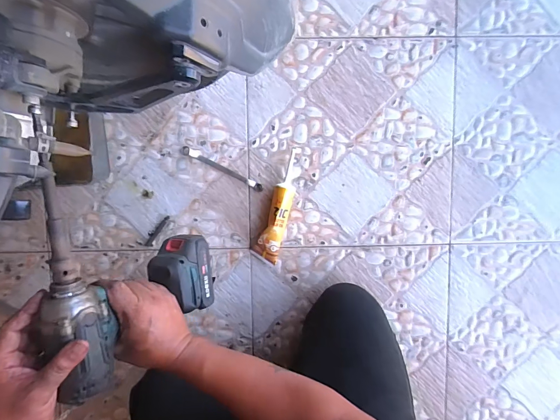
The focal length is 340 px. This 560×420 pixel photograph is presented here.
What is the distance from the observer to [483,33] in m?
0.639

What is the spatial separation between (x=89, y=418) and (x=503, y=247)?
3.096 feet

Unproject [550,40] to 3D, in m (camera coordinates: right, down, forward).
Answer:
(0.518, -0.325, 0.644)

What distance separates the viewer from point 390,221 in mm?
670

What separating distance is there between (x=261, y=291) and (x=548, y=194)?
0.600 metres

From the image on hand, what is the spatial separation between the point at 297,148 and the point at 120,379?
58.6 cm

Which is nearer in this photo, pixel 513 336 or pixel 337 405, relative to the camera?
pixel 337 405

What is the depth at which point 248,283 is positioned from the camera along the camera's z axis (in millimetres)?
679

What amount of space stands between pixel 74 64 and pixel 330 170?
0.443 m

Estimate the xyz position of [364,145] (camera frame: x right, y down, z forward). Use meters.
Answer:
(0.165, -0.126, 0.658)

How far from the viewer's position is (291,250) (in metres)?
0.675

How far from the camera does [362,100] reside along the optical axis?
25.49 inches

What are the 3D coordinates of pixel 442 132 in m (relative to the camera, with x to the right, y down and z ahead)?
(0.318, -0.151, 0.656)

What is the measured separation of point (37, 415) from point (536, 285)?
84.7 centimetres

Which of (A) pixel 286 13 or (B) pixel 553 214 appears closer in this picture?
(A) pixel 286 13

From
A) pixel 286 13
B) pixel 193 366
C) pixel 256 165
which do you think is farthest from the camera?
pixel 256 165

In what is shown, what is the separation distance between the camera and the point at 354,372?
53.2cm

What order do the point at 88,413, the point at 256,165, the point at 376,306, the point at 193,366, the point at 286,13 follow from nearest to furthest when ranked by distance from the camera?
the point at 286,13 → the point at 193,366 → the point at 376,306 → the point at 256,165 → the point at 88,413

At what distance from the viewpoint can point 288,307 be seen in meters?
0.685

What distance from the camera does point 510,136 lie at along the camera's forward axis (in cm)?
66.3

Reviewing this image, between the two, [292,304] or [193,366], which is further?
[292,304]

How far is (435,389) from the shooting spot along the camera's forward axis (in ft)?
2.323

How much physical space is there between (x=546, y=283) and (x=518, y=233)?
0.122m
